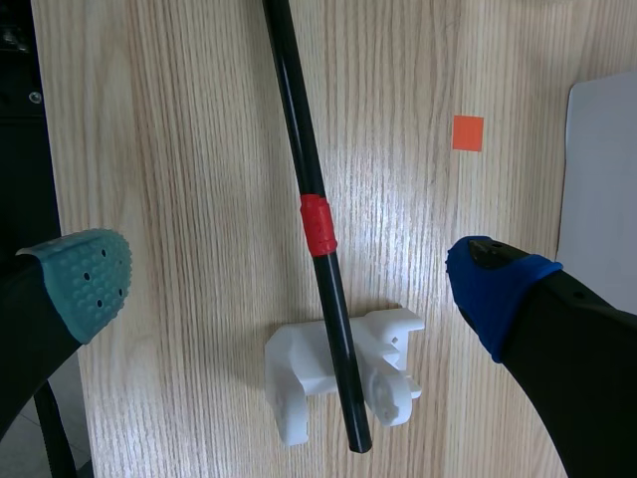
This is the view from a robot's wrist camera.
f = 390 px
Determine whether point <275, 410> or the small white stand seen at <315, 353> is closer to the camera.
point <275, 410>

What is the distance between point <561, 57> and the small white stand seen at <315, 353>, measured point to point in cm? Leave out the unit.
22.5

Do you think point <54, 271> or point <258, 163> is closer to the camera?
point <54, 271>

From this vantage point, how far off is point <561, 57> in cm? Leave out the unit.
23.1

What's the camera depth reading for point <176, 106> in cm? Leave out the unit.
17.4

Which one is closer to the lens, point <129, 22> or point <369, 38>, in this image?
point <129, 22>

